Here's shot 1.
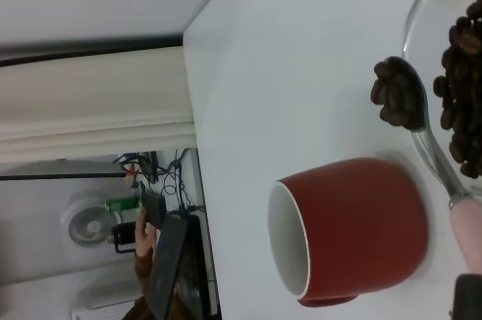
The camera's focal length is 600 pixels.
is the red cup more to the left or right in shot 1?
right

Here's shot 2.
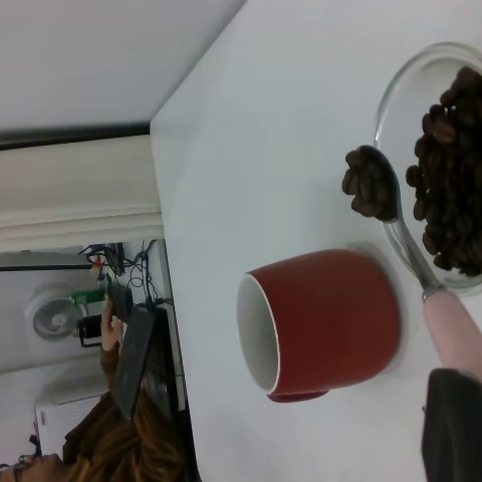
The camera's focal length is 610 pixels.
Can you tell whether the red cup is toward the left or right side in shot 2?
right

